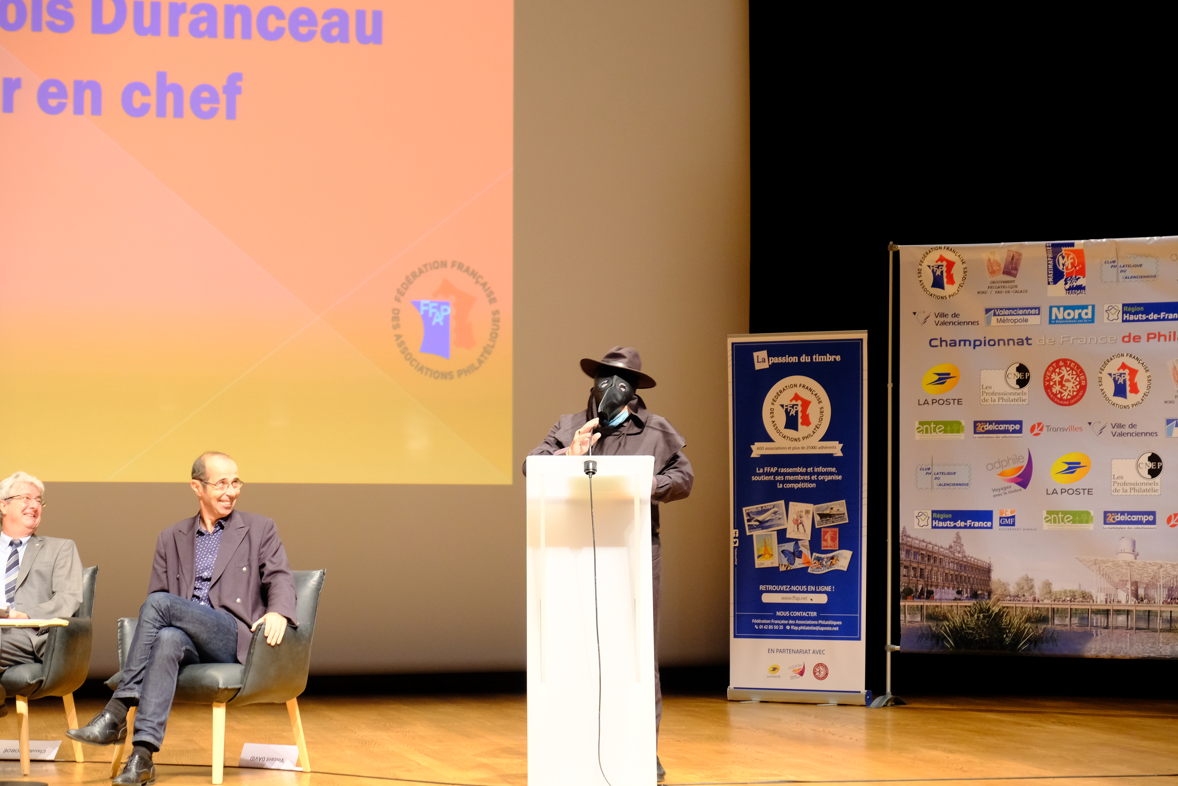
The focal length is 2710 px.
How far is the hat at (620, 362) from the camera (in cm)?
1058.0
